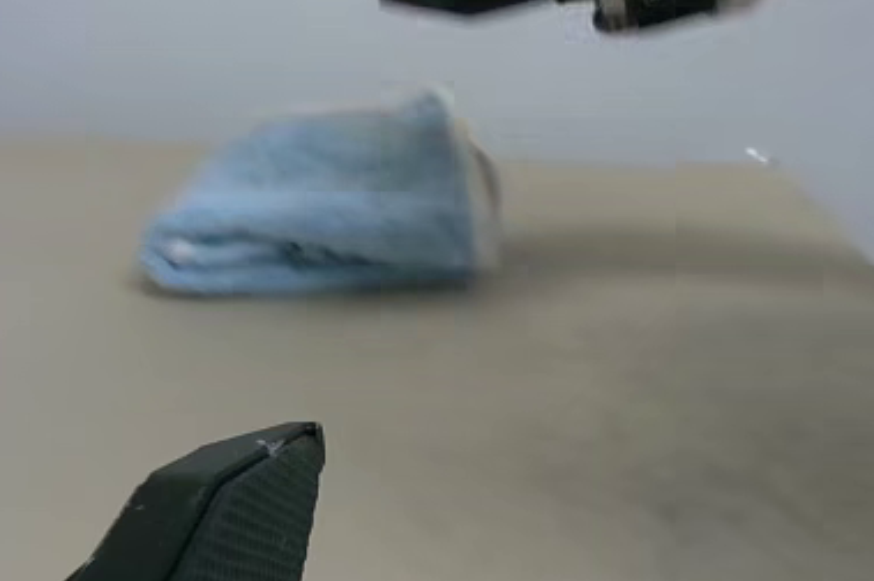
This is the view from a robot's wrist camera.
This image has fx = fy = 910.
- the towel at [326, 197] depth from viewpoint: 15.1 in
